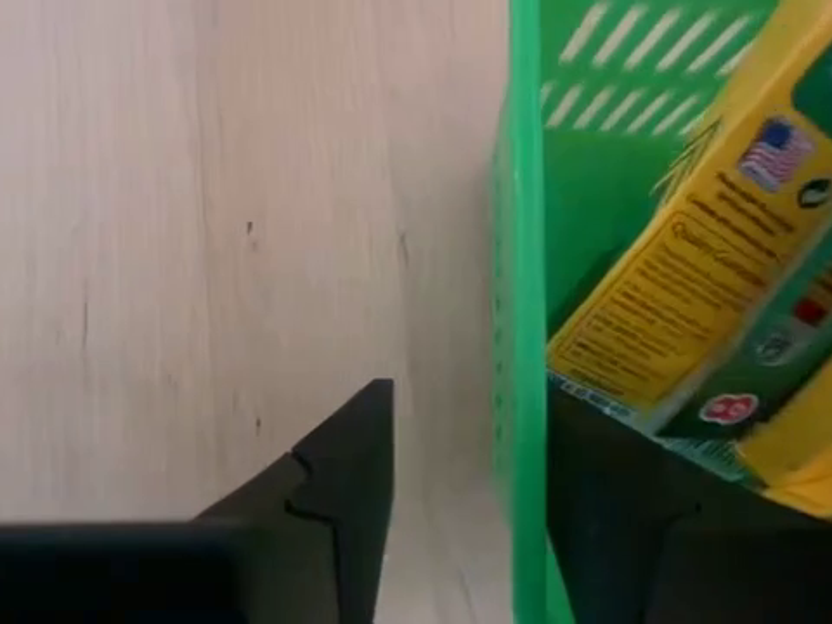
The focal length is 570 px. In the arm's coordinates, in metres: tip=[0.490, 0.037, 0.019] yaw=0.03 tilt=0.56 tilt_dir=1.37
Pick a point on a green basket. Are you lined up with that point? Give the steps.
Green basket: at (621, 63)
Where the gripper would land: (439, 407)
Gap right in the picture ≈ 0.036 m
Gap up in the picture ≈ 0.075 m
Picture right, in the arm's axes = (cos(yaw), sin(yaw)) = (cos(0.03), sin(0.03)) = (1.000, 0.030)
Picture up, in the arm's axes = (-sin(yaw), cos(yaw)) = (-0.030, 1.000)
Move = gap right × picture right + gap up × picture up = 0.036 × (1.000, 0.030) + 0.075 × (-0.030, 1.000) = (0.034, 0.076) m
Target = tip + move = (0.490, 0.037) + (0.034, 0.076) = (0.524, 0.113) m
Length of the move = √(0.034² + 0.076²) = 0.083 m
Lined up (within 0.02 m)? 0.083 ≥ 0.02, so no
